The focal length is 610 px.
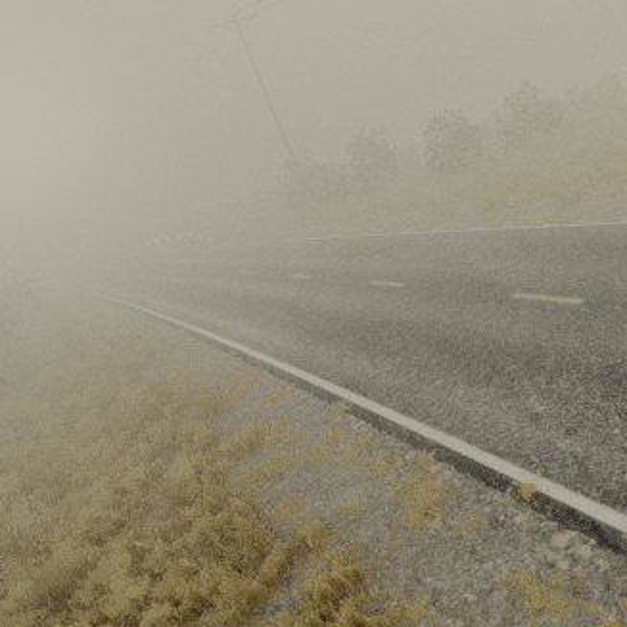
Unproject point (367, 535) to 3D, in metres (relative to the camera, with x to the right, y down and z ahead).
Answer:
(0.69, 2.70, 7.41)

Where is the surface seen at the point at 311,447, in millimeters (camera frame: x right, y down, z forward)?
(34, 2200, 10181)

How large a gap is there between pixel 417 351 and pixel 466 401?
2.49 metres

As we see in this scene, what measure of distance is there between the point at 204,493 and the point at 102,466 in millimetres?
3822

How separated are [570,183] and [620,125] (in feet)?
20.0

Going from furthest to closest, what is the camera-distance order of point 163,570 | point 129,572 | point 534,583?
point 129,572
point 163,570
point 534,583

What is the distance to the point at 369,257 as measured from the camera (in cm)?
1955

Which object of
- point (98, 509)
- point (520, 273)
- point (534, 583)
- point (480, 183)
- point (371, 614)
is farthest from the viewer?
point (480, 183)

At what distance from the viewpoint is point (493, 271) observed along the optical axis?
13.1 m

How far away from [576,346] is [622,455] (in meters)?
2.68

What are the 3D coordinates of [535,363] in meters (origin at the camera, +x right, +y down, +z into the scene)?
(3.33, 0.74, 8.71)

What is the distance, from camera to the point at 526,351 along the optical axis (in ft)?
30.0

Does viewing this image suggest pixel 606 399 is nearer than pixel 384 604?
No

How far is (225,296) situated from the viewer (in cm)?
2399

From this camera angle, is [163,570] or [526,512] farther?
[163,570]

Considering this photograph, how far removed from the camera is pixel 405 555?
22.2ft

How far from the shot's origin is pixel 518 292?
11379 mm

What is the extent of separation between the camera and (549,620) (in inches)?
201

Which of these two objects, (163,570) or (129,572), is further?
(129,572)

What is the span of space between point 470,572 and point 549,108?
24.8 meters

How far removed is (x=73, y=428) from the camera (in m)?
17.8
